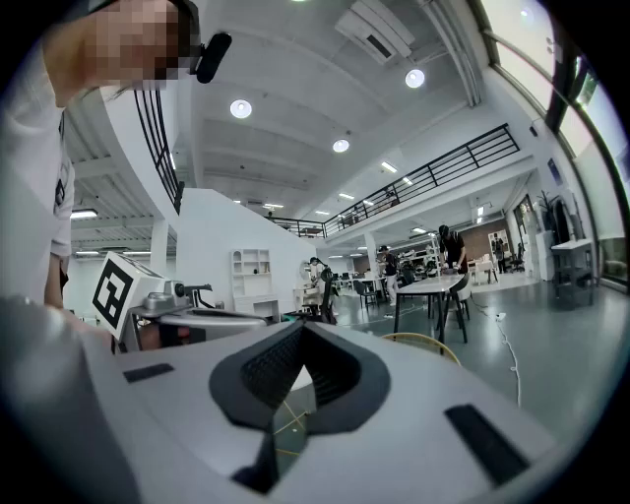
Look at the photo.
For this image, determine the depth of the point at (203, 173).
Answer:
approximately 179.3 inches
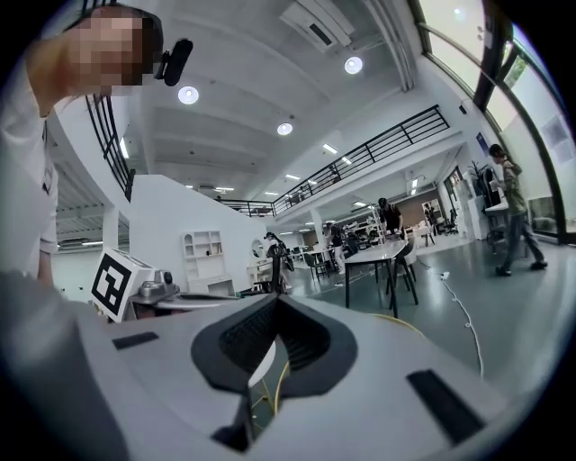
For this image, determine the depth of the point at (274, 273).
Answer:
approximately 61.5 inches
